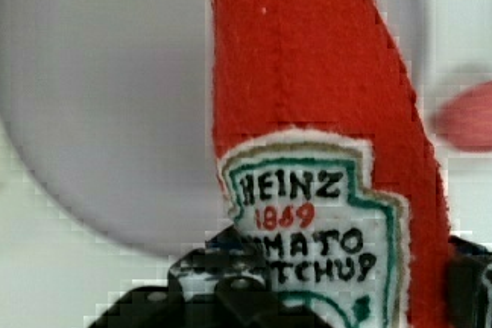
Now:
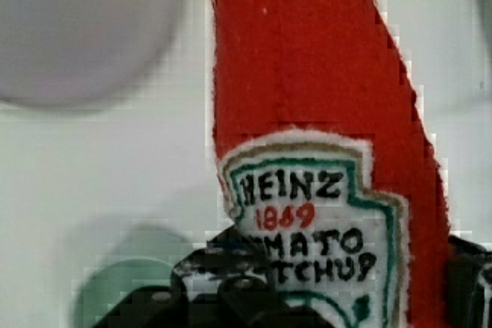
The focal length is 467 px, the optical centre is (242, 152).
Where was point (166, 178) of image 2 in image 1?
out of view
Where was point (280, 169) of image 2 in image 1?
moved
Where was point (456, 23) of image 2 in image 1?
out of view
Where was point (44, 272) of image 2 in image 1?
out of view
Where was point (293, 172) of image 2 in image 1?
moved
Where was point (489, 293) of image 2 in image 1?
on the gripper
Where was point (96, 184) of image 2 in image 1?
out of view
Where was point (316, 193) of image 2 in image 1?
moved
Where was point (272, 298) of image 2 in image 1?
on the gripper
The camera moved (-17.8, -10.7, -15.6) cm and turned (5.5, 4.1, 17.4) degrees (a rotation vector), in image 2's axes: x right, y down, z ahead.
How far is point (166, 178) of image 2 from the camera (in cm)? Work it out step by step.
In image 1: out of view, so can't triangulate
Depth by eye ≈ 43.7 cm
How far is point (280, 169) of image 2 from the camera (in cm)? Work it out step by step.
In image 1: it moved, so can't triangulate
Depth by eye ≈ 13.6 cm
